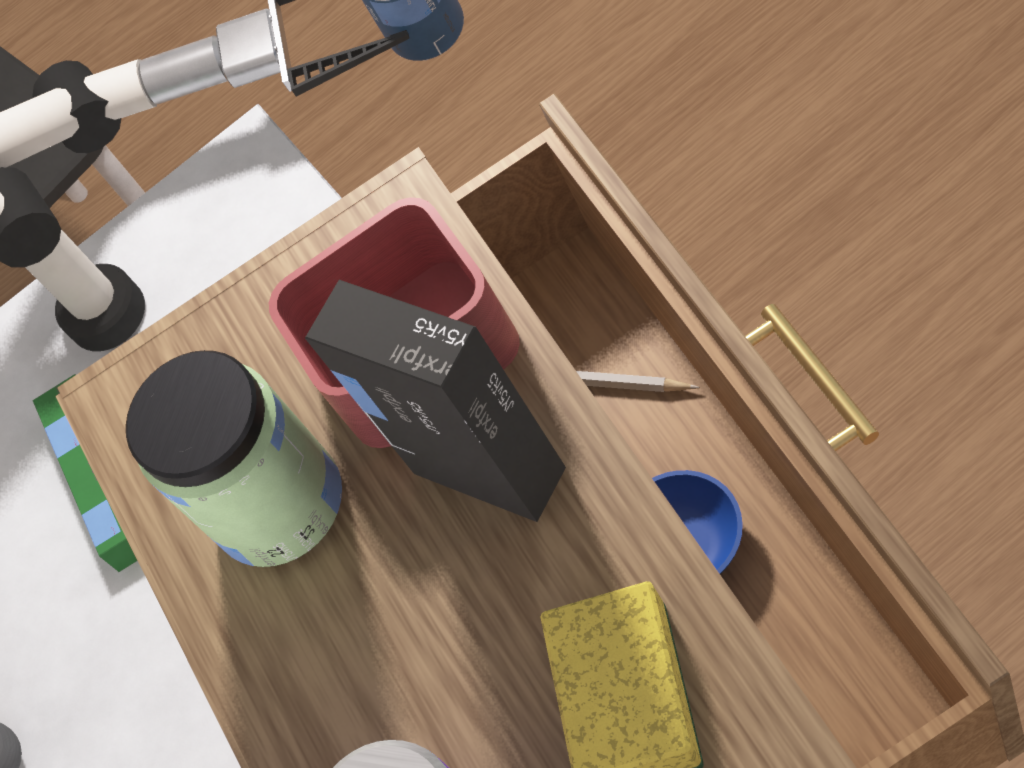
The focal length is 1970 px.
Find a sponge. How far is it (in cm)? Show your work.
Position in the image: (620, 682)
Opposite edges: (558, 702), (681, 673)
Span in the image = √((681 − 558)² + (702 − 673)²) = 126 px
Real span ≈ 6.4 cm
Depth = focal length × real span ÷ span in the image = 1970 × 6.4 ÷ 126 = 100.1 cm
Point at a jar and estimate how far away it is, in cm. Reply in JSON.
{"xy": [233, 458], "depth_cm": 101.9}
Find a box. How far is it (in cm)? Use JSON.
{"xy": [437, 398], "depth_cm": 96.2}
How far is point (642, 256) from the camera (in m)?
1.186
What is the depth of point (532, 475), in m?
1.059
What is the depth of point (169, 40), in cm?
306.1
